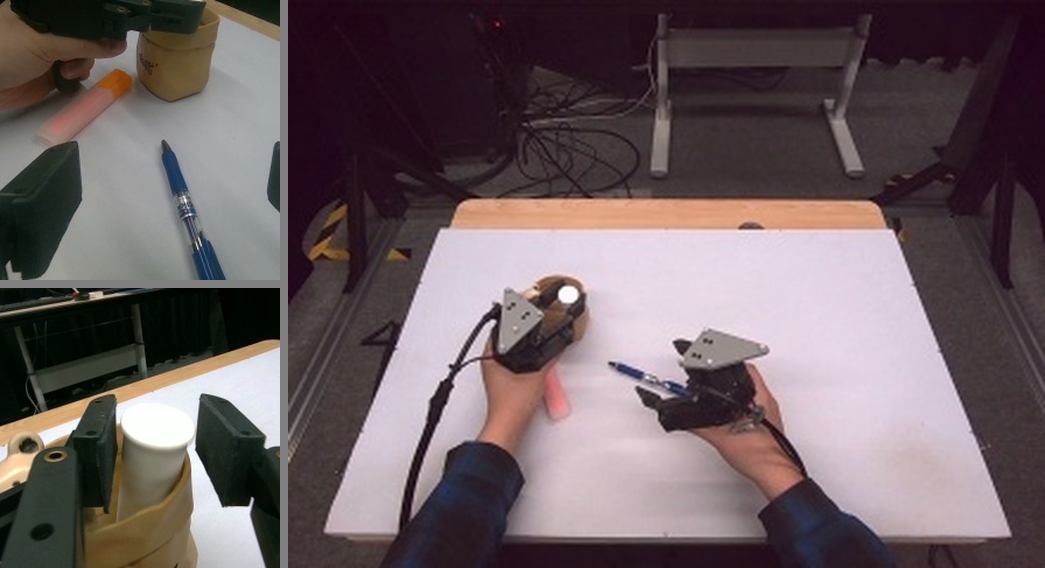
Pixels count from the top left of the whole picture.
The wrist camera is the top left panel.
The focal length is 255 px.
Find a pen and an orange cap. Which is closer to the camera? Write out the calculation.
Pen: pixel (180, 187), depth ≈ 18.3 cm
Orange cap: pixel (118, 83), depth ≈ 26.5 cm
Depths: 18.3 < 26.5
Closer to the camera: pen
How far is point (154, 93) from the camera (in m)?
0.271
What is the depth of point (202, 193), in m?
0.192
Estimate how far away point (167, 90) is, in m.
0.255
